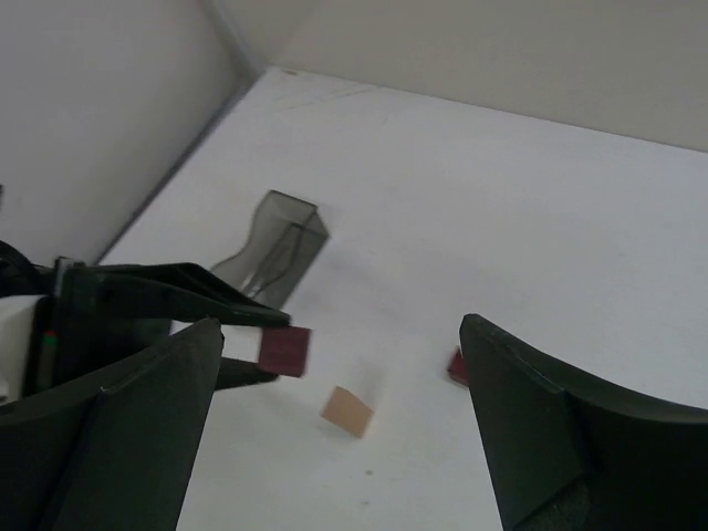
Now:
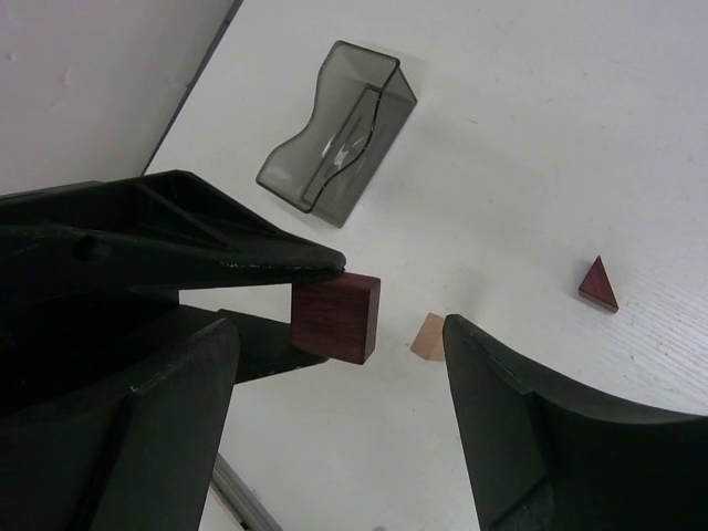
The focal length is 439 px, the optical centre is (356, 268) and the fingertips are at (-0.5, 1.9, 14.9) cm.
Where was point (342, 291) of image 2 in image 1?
[291, 332]
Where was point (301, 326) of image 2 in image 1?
[264, 354]
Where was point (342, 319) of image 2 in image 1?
[290, 350]
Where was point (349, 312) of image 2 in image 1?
[295, 346]
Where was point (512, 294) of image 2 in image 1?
[400, 378]
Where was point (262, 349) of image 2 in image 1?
[236, 370]
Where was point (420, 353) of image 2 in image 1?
[330, 416]
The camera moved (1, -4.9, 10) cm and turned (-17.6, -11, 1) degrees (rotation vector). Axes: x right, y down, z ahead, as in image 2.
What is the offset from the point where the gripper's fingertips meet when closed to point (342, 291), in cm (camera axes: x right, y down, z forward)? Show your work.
Same point in image 1: (291, 332)
Lens distortion: small
Without the rotation = (291, 332) rotated by (17.6, 11, -1) degrees = (376, 196)
Disparity in y = 196 - 291 = -95 px
Pixels from centre = 196 - 268 = -72 px
Depth = (focal length * move down - pixels from centre * move ahead) / disparity = (439 * (-4.9) - (-72) * 10) / (-95) = (-2151.1 - (-720)) / (-95) = -1431.1 / (-95) = 15.1 cm
Right of the camera = (x - centre x) * depth / focal length = (342 - 356) * 15.1 / 439 = -0.5 cm
Down from the camera = (y - centre y) * depth / focal length = (291 - 268) * 15.1 / 439 = 0.8 cm
From the fingertips = (right, down, depth) - fingertips = (-0.5, 0.8, 15.1) - (-0.5, 1.9, 14.9) = (0.0, -1.1, 0.2) cm
Would the fingertips close on that exact spot? maybe
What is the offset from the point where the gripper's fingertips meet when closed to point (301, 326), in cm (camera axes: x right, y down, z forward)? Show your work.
Same point in image 1: (264, 354)
Lens distortion: small
Without the rotation = (264, 354) rotated by (17.6, 11, -1) degrees = (351, 218)
Disparity in y = 218 - 326 = -108 px
Pixels from centre = 218 - 268 = -50 px
Depth = (focal length * move down - pixels from centre * move ahead) / disparity = (439 * (-4.9) - (-50) * 10) / (-108) = (-2151.1 - (-500)) / (-108) = -1651.1 / (-108) = 15.3 cm
Right of the camera = (x - centre x) * depth / focal length = (301 - 356) * 15.3 / 439 = -1.9 cm
Down from the camera = (y - centre y) * depth / focal length = (326 - 268) * 15.3 / 439 = 2.0 cm
From the fingertips = (right, down, depth) - fingertips = (-1.9, 2.0, 15.3) - (-0.5, 1.9, 14.9) = (-1.4, 0.1, 0.4) cm
Would the fingertips close on that exact spot? yes
